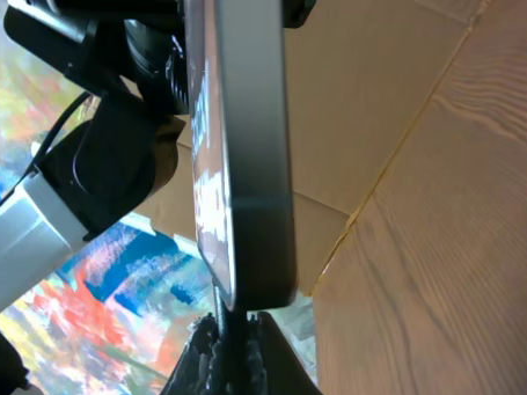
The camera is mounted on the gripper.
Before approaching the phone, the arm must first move 0.3 cm to the right and 5.3 cm up.
